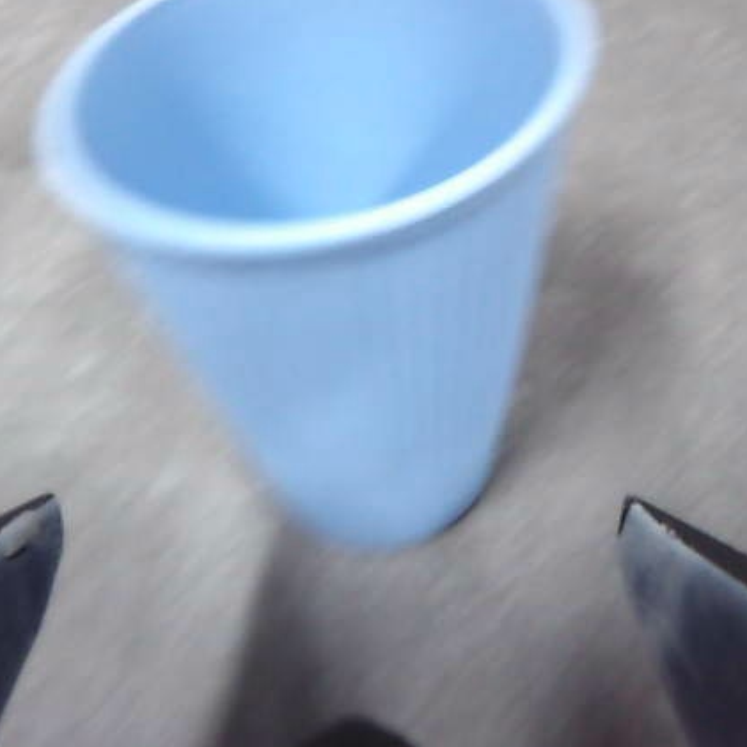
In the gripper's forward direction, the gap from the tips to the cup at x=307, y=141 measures 6.6 cm.
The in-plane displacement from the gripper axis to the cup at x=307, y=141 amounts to 0.8 cm to the left and 5.4 cm up.
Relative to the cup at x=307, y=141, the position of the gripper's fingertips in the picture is lower.
